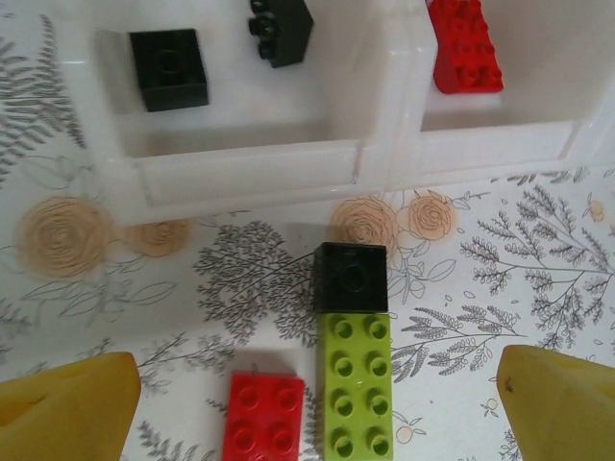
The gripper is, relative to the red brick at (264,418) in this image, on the right.
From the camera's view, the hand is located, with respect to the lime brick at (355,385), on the left.
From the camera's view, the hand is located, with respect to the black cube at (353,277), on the left.
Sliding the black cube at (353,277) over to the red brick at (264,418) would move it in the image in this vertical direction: down.
